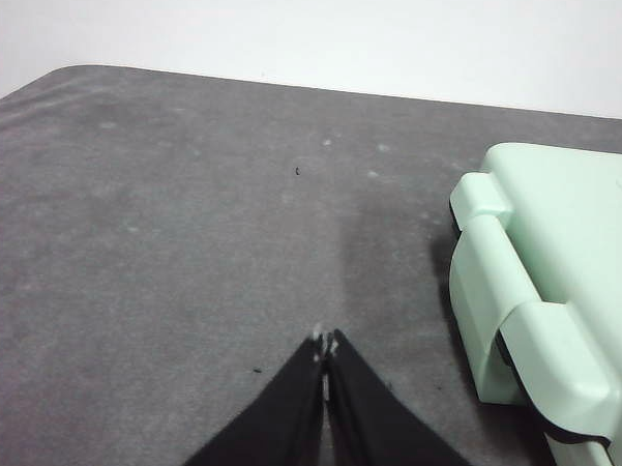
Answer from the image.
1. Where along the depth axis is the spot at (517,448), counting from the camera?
Roughly 0.227 m.
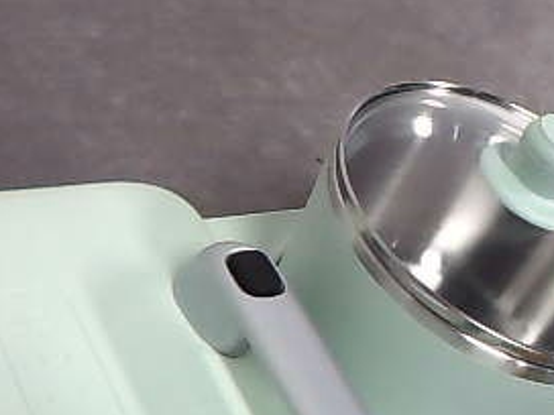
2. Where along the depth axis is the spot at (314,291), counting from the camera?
Roughly 0.363 m.
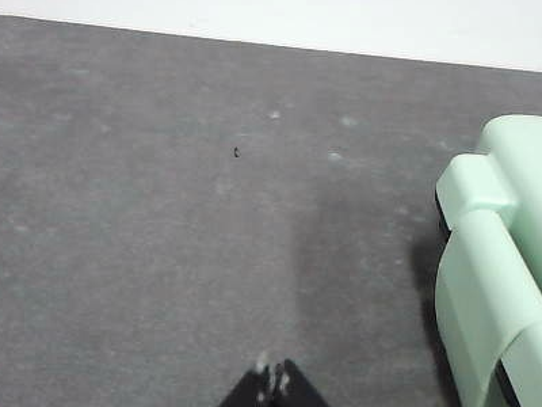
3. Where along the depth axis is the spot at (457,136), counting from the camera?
Roughly 0.525 m.
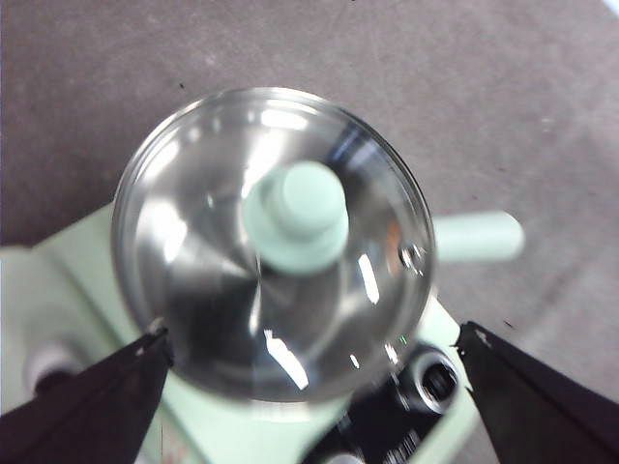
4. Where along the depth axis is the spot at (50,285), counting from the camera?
Roughly 0.226 m.
